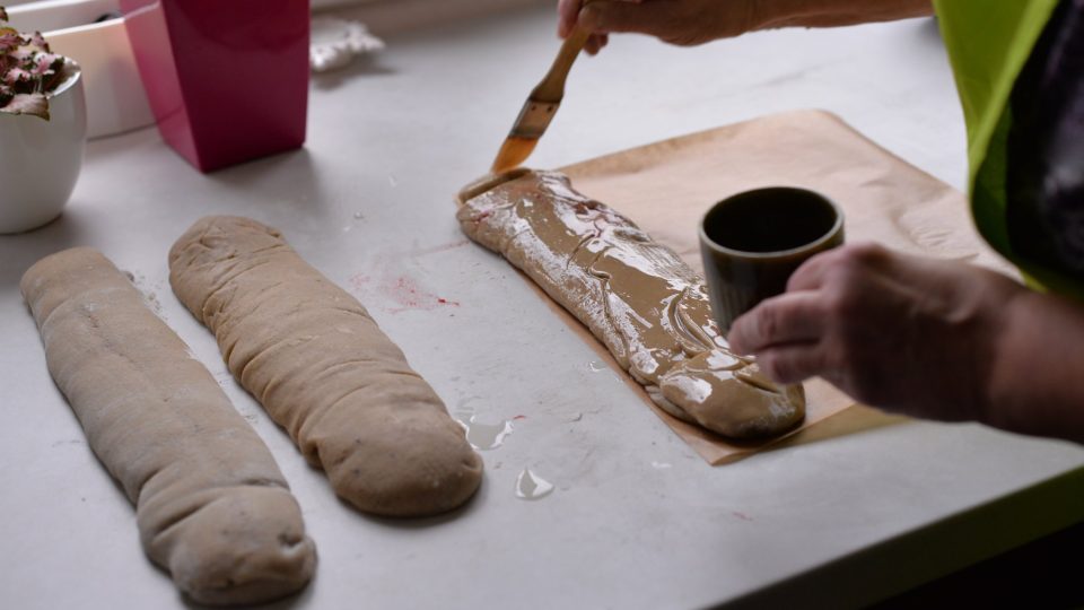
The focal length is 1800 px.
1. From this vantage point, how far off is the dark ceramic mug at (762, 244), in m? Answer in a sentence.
I'd say 0.964 m.
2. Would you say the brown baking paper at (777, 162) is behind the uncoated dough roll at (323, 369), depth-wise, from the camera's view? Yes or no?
yes
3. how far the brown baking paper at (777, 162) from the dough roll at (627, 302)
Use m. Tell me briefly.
Somewhere around 0.241 m.
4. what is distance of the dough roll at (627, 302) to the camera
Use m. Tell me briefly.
1.108 m or so.
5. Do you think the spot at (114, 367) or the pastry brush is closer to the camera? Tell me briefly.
The spot at (114, 367), it seems.
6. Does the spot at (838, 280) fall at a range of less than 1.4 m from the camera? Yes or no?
yes
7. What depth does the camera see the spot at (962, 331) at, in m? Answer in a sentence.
I'd estimate 0.866 m.
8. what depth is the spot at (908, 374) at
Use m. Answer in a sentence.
The camera is 0.877 m from the spot at (908, 374).
